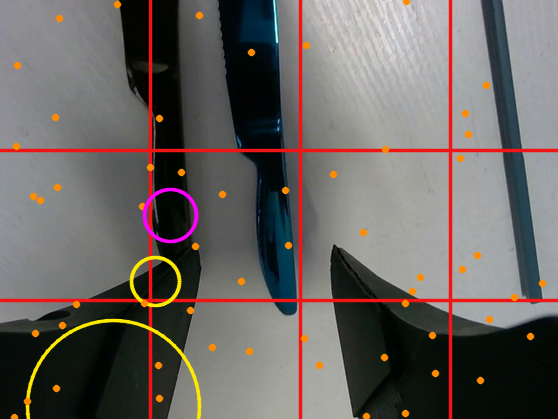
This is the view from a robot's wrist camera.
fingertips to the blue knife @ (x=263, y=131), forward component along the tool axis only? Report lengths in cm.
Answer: ~3.1 centimetres
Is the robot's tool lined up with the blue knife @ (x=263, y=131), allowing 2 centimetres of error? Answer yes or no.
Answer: no
